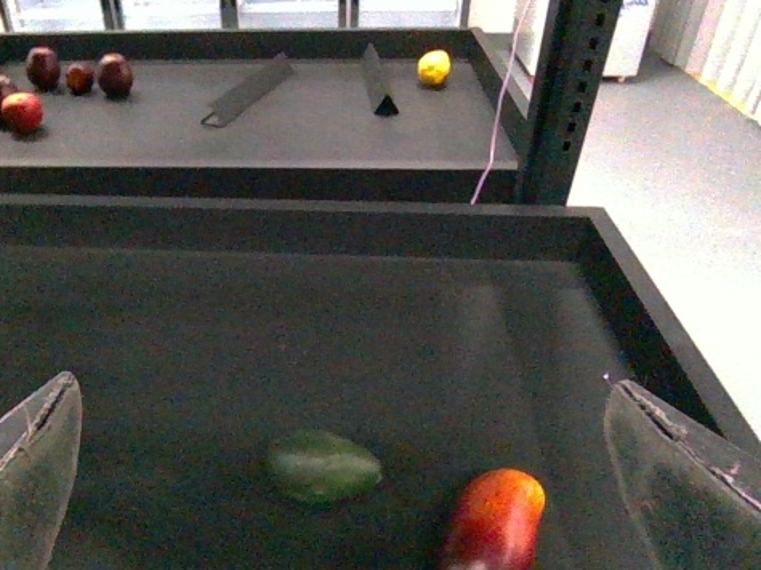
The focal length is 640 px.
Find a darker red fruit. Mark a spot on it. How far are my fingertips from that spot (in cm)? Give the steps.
Where the fingertips would meet: pixel (340, 400), depth ≈ 10.0 cm
Darker red fruit: pixel (491, 533), depth ≈ 45.9 cm
Ahead = object depth - fingertip depth = 45.9 - 10.0 = 35.9 cm
Right of the fingertips ≈ 13.7 cm
Down from the fingertips ≈ 17.8 cm
Straight-line distance = sqrt(ahead^2 + right^2 + down^2) = sqrt(35.9^2 + 13.7^2 + 17.8^2) = 42.3 cm
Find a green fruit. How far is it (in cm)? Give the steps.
Location: (324, 468)
Opposite edges: (268, 467), (382, 467)
Size in pixels = 382 - 268 = 114 px
Actual size ≈ 9.4 cm
Depth = focal length * actual size / size in pixels = 640 * 9.4 / 114 = 52.8 cm
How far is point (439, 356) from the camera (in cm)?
68.8
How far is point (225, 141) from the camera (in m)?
1.143
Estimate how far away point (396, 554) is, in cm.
48.6
